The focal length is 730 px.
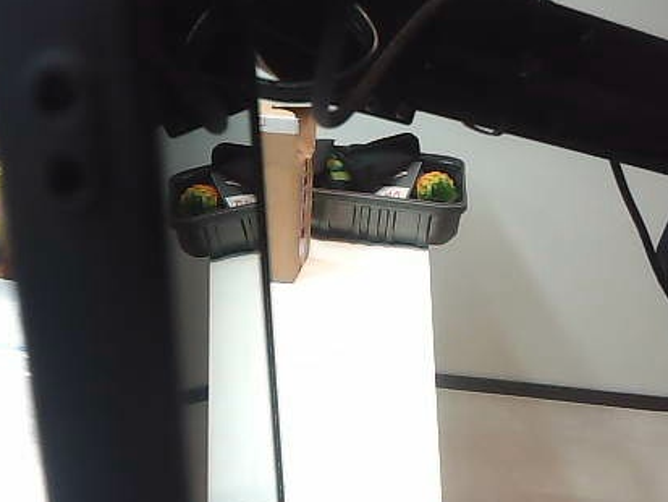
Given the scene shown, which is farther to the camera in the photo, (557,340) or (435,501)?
(557,340)

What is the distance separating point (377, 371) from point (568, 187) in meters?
1.429

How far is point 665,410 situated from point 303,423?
197.3 cm

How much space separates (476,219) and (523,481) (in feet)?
2.571

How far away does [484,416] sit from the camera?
2.386 m

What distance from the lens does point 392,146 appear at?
1.773 meters

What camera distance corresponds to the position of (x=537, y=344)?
7.941 feet

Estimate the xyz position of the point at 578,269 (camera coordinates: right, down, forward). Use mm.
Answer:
(761, 59, 2325)

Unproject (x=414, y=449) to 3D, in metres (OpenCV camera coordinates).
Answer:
(0.092, 0.225, 0.834)

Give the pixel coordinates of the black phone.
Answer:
(236, 413)

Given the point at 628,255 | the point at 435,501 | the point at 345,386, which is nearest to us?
the point at 435,501

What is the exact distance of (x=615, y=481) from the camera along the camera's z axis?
210.3 cm

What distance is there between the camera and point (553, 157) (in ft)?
7.251

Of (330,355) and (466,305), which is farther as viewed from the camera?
(466,305)

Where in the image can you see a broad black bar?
(75, 282)

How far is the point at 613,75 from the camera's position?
27.0cm

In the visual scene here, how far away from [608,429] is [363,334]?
1557 mm

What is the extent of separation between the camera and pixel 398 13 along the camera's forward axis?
0.244 m

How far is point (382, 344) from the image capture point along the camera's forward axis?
3.589 ft
